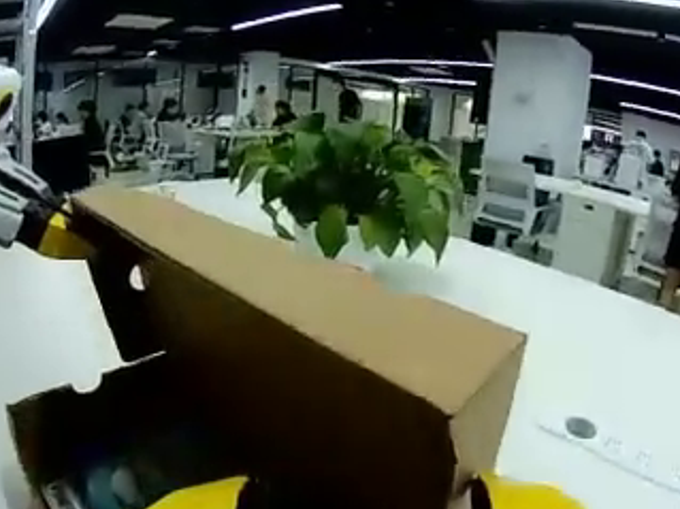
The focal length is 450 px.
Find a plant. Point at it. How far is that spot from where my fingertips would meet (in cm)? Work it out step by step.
Where the fingertips would meet: at (396, 469), depth ≈ 12.8 cm
Plant: at (380, 182), depth ≈ 65.2 cm
Ahead = object depth - fingertip depth = 65.2 - 12.8 = 52.4 cm
Right of the fingertips ≈ 2.0 cm
Down from the fingertips ≈ -21.0 cm
Straight-line distance = sqrt(ahead^2 + right^2 + down^2) = sqrt(52.4^2 + 2.0^2 + (-21.0)^2) = 56.5 cm
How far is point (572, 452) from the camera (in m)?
0.415
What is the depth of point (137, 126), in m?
5.636
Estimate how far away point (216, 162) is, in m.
5.781
